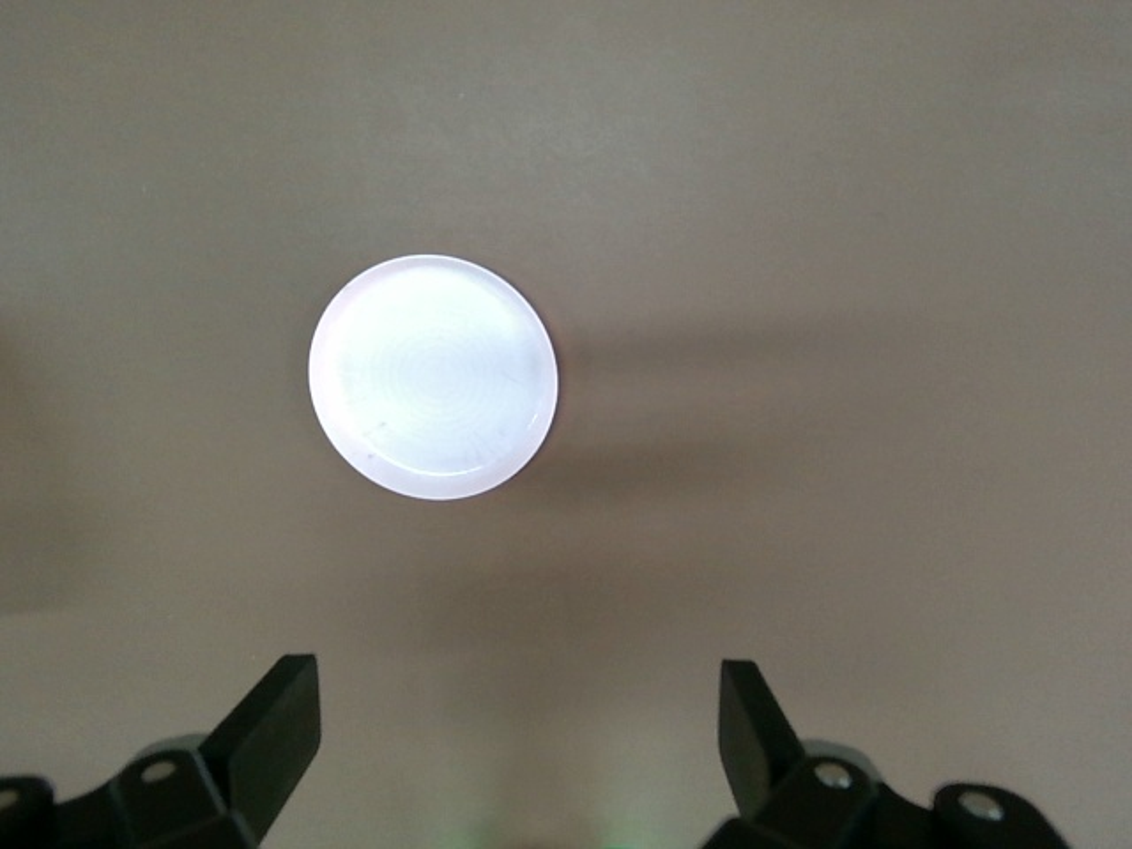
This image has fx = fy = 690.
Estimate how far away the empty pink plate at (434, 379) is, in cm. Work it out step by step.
Physical size ≈ 18.5 cm
Opposite edges: (308, 377), (558, 377)
Size in pixels = 558 − 308 = 250 px
Distance = focal length × physical size / size in pixels = 690 × 18.5 / 250 = 51.1 cm
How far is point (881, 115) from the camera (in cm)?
46.6
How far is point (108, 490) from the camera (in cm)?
55.4
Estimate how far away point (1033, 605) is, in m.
0.559
